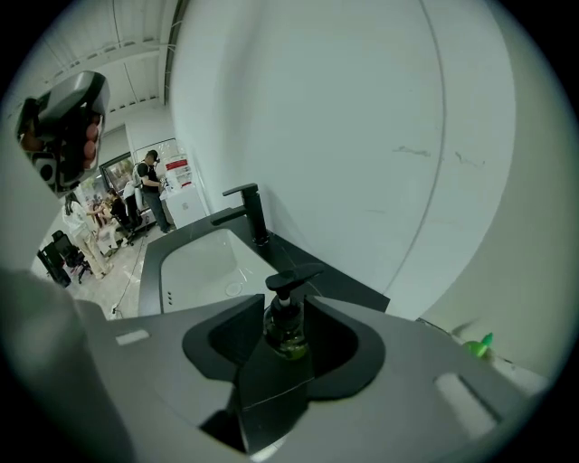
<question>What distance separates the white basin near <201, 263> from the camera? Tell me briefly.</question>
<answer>It's about 47.2 cm away.</answer>
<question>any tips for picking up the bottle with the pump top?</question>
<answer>Grip it around the body below the pump, keep it upright and squeeze gently so you don't press the pump head.</answer>
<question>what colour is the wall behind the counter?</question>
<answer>It's white.</answer>
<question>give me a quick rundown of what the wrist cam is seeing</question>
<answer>The gripper is over a dark counter with a pump bottle between its jaws and a white sink with a black tap just beyond. A plain white wall runs behind the counter and a bit of green shows at the lower right. On the left, several people are standing or sitting in a bright room with office chairs.</answer>
